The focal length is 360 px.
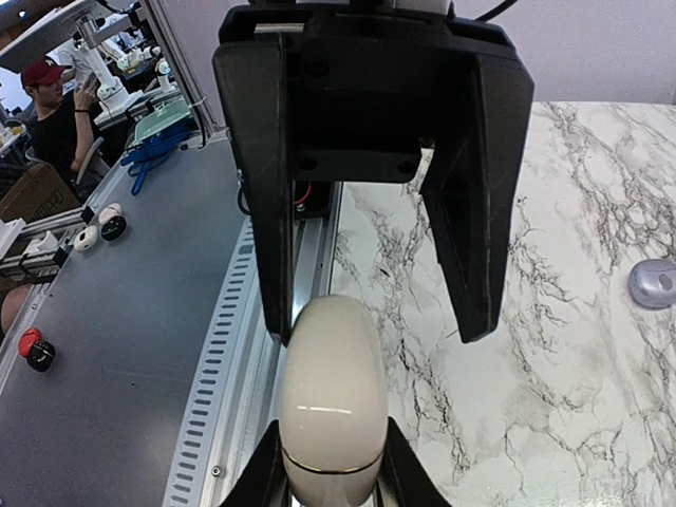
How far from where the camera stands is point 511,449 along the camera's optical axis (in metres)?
0.219

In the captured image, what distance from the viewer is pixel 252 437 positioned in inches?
10.89

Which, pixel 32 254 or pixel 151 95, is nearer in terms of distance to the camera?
pixel 32 254

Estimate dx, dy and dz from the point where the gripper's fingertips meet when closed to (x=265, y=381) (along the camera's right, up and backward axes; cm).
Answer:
(-5.8, -6.6, -21.8)

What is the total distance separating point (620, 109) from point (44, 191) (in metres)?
2.857

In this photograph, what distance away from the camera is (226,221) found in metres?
0.484

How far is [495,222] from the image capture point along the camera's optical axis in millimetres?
85

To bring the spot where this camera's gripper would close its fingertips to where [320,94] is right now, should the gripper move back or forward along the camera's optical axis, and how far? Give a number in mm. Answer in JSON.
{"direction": "forward", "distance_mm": 26}

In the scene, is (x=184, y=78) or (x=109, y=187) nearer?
(x=184, y=78)

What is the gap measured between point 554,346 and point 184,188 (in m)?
0.571

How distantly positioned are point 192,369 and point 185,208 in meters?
0.285

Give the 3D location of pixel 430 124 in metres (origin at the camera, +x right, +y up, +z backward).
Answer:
(0.038, 0.048, -0.129)

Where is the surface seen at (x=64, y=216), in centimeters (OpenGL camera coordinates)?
(-54.8, 7.3, -61.7)

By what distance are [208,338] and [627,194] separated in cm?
52.1

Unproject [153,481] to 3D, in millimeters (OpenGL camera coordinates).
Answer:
(-161, -211, -261)

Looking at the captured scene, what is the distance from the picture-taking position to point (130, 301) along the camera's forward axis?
426 mm

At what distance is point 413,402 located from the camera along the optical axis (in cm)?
26.6

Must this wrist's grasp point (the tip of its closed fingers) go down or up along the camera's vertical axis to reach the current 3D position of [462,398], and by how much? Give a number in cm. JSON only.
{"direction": "down", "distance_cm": 6.4}

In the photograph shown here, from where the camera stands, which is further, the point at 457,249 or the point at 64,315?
the point at 64,315

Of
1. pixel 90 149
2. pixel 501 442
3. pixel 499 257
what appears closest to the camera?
pixel 499 257

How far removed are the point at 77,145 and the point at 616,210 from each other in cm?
171.0

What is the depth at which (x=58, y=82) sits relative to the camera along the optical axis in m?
1.192

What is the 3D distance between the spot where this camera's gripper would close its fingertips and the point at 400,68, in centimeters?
10.8

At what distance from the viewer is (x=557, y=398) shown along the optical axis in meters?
0.233

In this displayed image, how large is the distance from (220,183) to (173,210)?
0.284 ft

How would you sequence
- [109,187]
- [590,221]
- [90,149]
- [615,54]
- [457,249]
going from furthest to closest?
[90,149], [109,187], [615,54], [590,221], [457,249]

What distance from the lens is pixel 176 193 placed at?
1.881ft
